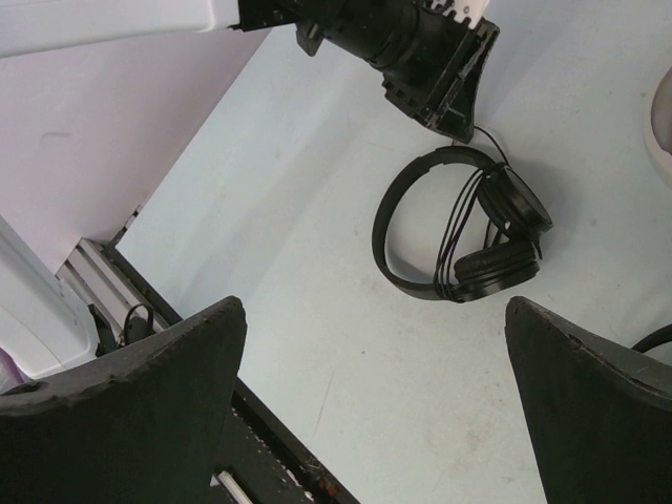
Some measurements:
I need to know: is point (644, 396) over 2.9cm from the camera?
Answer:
yes
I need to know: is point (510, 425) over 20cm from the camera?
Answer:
yes
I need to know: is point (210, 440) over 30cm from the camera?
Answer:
no
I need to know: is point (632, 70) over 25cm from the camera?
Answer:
yes
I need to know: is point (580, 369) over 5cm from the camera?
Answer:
yes
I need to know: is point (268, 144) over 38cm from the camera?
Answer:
yes
